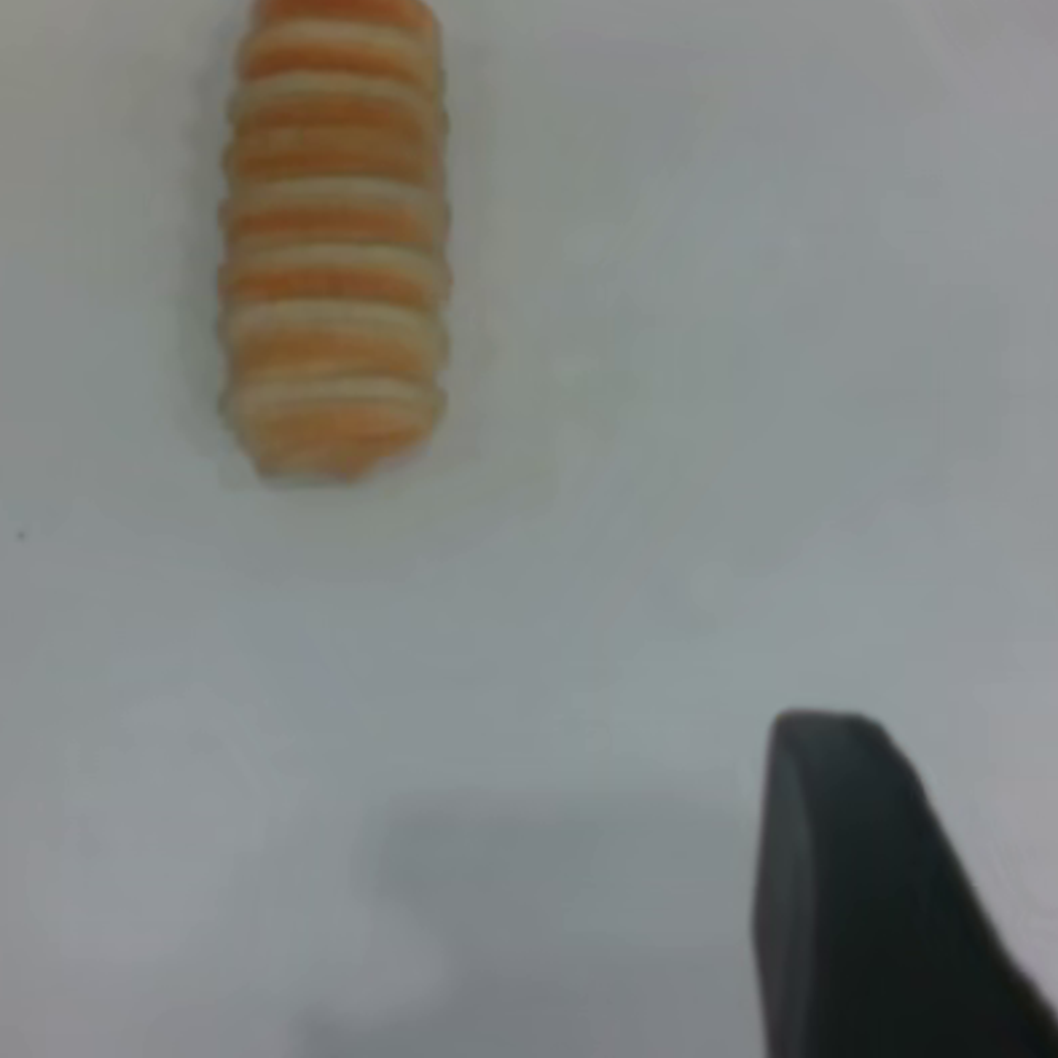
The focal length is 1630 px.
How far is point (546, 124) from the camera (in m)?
0.490
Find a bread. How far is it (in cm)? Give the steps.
Pixel: (334, 218)
Edges: (221, 224), (449, 224)
Apparent size = 449 - 221 = 228 px
Real size: about 6.3 cm
Distance from the camera = focal length * real size / apparent size = 1630 * 6.3 / 228 = 45.0 cm
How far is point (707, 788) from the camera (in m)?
0.445
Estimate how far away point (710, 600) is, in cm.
45.8
